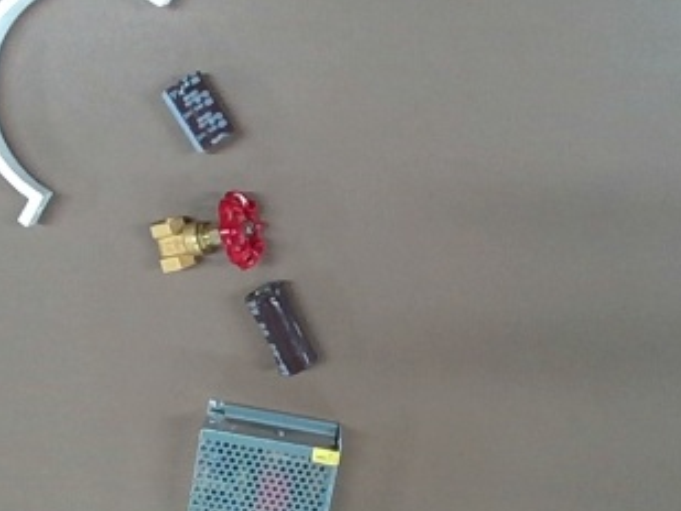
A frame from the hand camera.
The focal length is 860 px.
<question>Find the distance between the point at <655, 241> and the point at <188, 263>. Use centimetres.</question>
<answer>32.1 centimeters</answer>
<question>What's the range from the camera to the point at <16, 73>? Use centimetres.</question>
<answer>57.0 centimeters</answer>
<question>How far back from the lens is the point at <655, 241>? Use centimetres.</question>
<answer>60.3 centimeters</answer>
<question>Between the point at <309, 419> and the point at <133, 128>, what's the distance? Use centimetres.</question>
<answer>24.2 centimeters</answer>
<question>How far is the point at <188, 263> from me, looking through this camera? Use centimetres.</question>
<answer>57.5 centimeters</answer>
